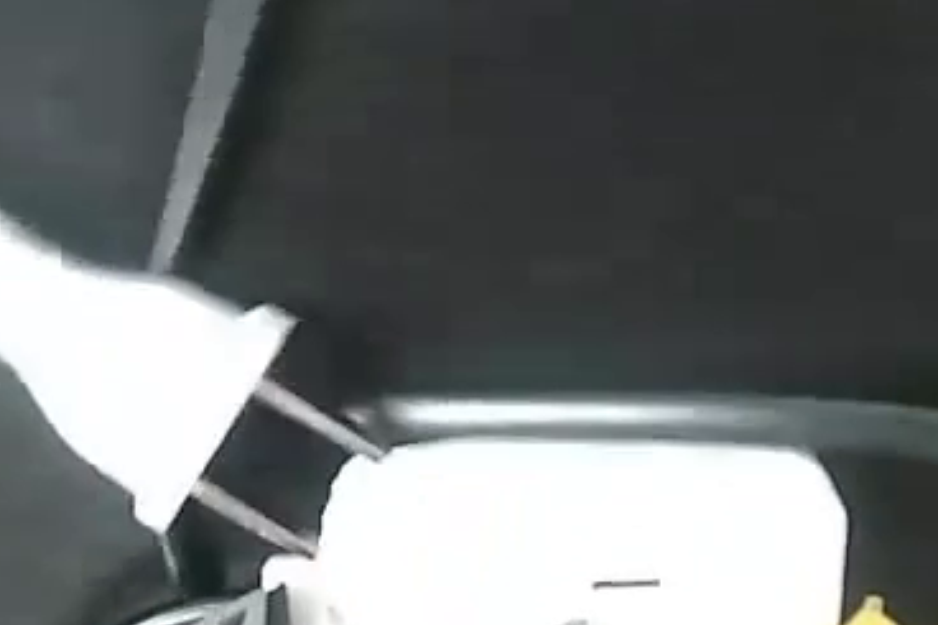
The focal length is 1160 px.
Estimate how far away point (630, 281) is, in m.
0.126
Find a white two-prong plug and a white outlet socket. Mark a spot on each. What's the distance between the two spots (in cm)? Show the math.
White two-prong plug: at (90, 350), depth: about 11.1 cm
White outlet socket: at (584, 593), depth: about 11.5 cm
Difference in the image plane: about 5.4 cm
Depth difference = 11.5 - 11.1 = 0.4 cm
Distance = sqrt(difference in the image plane^2 + depth difference^2) = sqrt(5.4^2 + 0.4^2) = 5.4 cm
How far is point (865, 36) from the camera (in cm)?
11.9
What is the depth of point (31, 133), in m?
0.125
